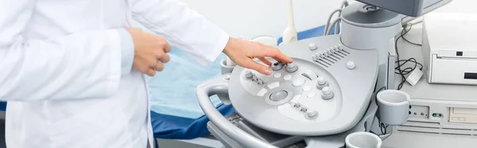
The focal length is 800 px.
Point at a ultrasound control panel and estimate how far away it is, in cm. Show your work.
Position in the image: (308, 88)
Opposite edges: (233, 104), (376, 74)
Span in the image = √((376 − 233)² + (104 − 74)²) = 146 px
Physical span ≈ 39.0 cm
Depth = focal length × physical span / span in the image = 800 × 39.0 / 146 = 213.7 cm
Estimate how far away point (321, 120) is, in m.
2.016
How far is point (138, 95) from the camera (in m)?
2.057
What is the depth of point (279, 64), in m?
2.253
